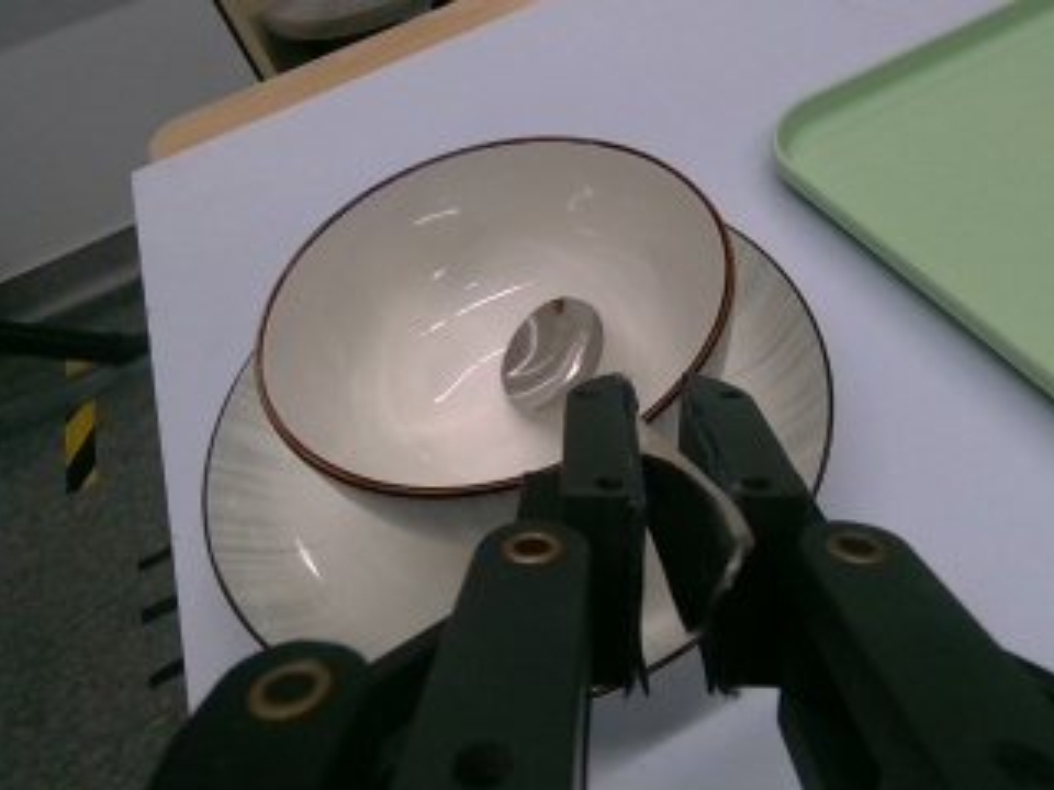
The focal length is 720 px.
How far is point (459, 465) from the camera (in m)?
0.199
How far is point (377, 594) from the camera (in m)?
0.190
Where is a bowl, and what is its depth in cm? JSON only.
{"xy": [525, 222], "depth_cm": 20.8}
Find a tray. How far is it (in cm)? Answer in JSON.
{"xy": [1042, 159], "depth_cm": 26.1}
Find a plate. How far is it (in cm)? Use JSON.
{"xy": [340, 557], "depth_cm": 19.6}
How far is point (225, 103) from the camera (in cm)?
45.6
